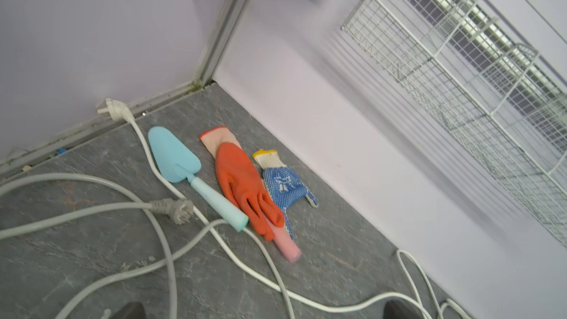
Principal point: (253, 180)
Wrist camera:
Q: What is the vector from the point where the gripper's fingertips close together to the light blue trowel? Camera axes: x right, y up, z backward. Unit: inches.
A: (-4.8, 2.8, -11.1)
